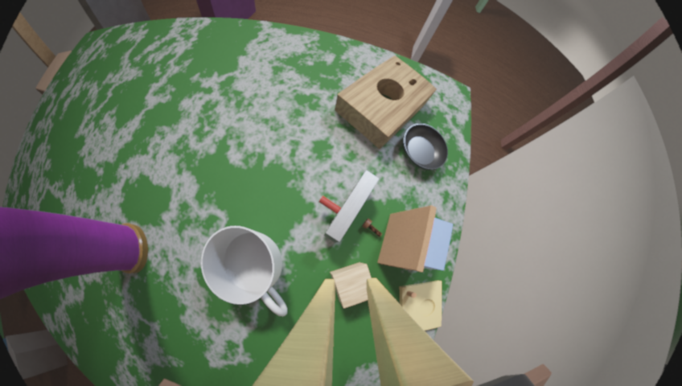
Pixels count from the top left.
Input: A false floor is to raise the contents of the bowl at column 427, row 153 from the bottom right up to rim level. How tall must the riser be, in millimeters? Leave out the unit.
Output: 21
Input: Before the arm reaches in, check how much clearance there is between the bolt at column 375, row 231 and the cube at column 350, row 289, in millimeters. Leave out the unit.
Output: 49
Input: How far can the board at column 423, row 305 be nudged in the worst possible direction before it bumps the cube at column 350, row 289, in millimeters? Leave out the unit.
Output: 52
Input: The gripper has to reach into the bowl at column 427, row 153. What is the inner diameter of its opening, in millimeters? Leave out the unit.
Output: 86
